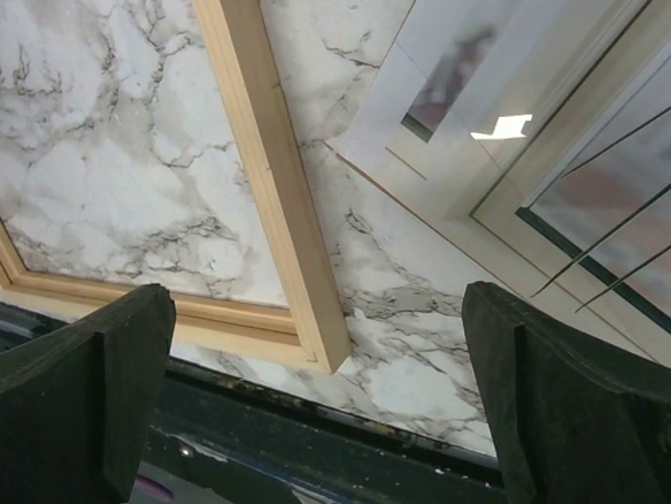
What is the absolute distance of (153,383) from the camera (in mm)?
135

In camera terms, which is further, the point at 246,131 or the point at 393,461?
the point at 393,461

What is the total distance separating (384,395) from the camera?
10.98 inches

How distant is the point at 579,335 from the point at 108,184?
28.8 centimetres

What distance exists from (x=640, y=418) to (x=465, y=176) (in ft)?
0.423

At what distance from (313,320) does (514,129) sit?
4.93 inches

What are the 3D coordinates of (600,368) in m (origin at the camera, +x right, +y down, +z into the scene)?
(0.042, 0.019, 0.084)

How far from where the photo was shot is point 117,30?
24.7cm

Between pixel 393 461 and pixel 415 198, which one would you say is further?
pixel 393 461

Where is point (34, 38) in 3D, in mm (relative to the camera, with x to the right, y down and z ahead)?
(-166, -118, 284)

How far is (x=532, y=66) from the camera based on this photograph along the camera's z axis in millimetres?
156

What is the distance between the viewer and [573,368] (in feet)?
0.280

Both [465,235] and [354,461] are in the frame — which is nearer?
[465,235]

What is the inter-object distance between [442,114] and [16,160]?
12.44 inches

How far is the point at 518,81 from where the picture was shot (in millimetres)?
160

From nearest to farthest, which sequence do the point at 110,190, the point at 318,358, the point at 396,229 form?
the point at 396,229 → the point at 318,358 → the point at 110,190

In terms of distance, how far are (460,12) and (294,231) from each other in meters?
0.110

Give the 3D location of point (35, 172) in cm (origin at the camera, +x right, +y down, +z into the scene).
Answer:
(-20.3, -5.4, 35.4)

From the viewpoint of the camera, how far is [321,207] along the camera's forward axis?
236 millimetres

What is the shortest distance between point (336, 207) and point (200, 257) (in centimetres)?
10.8

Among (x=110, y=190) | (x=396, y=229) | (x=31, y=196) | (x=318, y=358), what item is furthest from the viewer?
(x=31, y=196)

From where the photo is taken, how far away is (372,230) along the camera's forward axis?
22.7cm

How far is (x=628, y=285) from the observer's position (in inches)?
6.88
